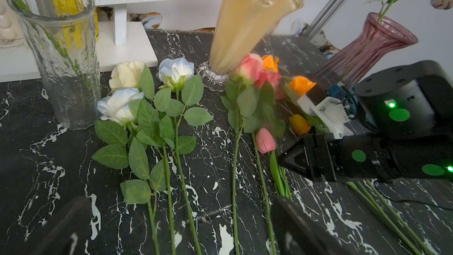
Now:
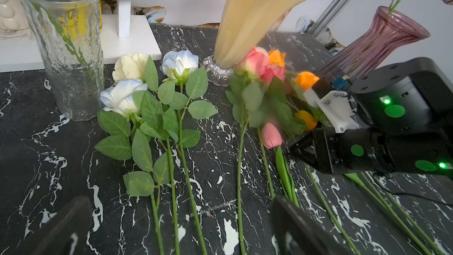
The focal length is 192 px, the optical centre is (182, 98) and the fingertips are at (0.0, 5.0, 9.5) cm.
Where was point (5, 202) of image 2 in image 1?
[5, 212]
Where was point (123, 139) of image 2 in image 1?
[120, 147]
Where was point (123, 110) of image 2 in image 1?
[120, 118]
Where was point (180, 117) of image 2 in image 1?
[176, 124]
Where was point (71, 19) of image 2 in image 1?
[67, 35]
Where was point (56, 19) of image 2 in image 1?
[53, 35]
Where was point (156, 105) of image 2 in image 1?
[152, 113]
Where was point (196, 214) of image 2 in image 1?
[192, 220]
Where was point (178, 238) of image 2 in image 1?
[174, 245]
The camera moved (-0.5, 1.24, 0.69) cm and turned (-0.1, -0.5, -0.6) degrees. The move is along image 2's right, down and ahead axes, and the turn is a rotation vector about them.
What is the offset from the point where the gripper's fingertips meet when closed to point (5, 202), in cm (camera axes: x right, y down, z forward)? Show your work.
Same point in image 1: (5, 212)
Lens distortion: small
Without the rotation = (5, 212) rotated by (0.1, 0.5, 0.6) degrees = (7, 209)
Shift in y = 209 - 202 = 7 px, too small to triangulate
Estimated depth: about 23.5 cm
Right of the camera: about -21.7 cm
Down from the camera: about 12.0 cm
Offset = (right, down, depth) - fingertips = (-21.7, 12.0, 23.5) - (0.0, 5.0, 9.5) = (-21.7, 7.0, 14.0) cm
Would closing now pinch that exact spot? no
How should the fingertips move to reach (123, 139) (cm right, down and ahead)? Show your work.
Same point in image 1: (120, 147)
Lens distortion: small
Without the rotation = (120, 147) rotated by (0.1, 0.5, 0.6) degrees = (121, 146)
Shift in y = 146 - 139 = 7 px, too small to triangulate
Estimated depth: about 28.5 cm
Right of the camera: about -8.8 cm
Down from the camera: about 5.7 cm
Offset = (right, down, depth) - fingertips = (-8.8, 5.7, 28.5) - (0.0, 5.0, 9.5) = (-8.8, 0.7, 19.0) cm
Would closing now pinch that exact spot? no
